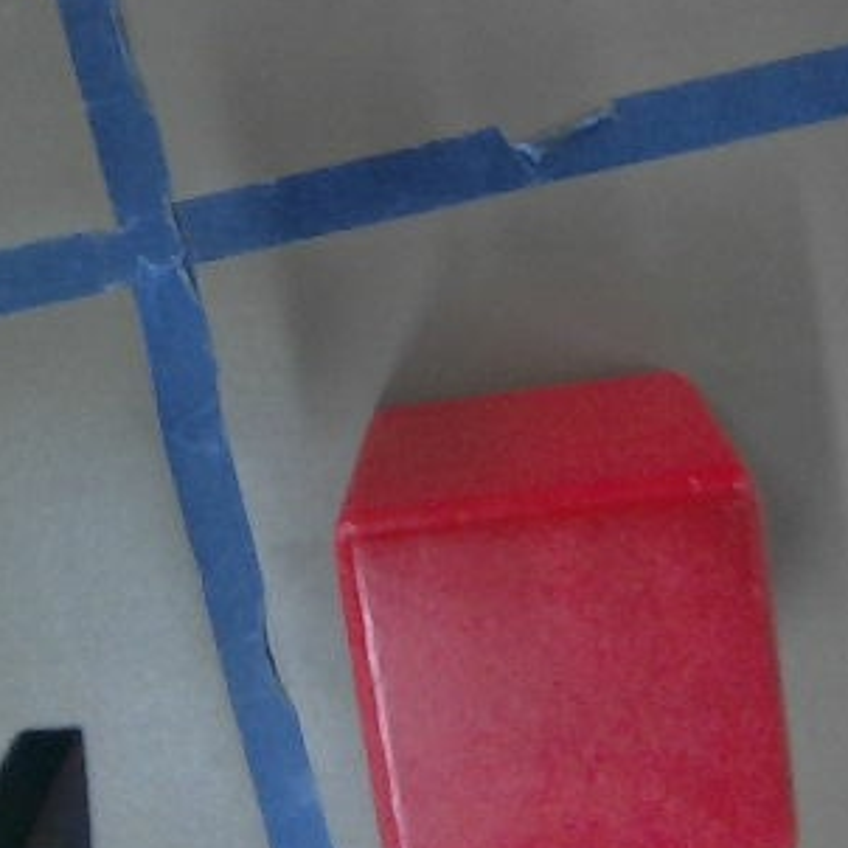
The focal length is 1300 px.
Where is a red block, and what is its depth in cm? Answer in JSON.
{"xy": [551, 560], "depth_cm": 15.0}
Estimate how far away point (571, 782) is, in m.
0.15
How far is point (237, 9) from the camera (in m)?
0.19
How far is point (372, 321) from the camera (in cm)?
19.6
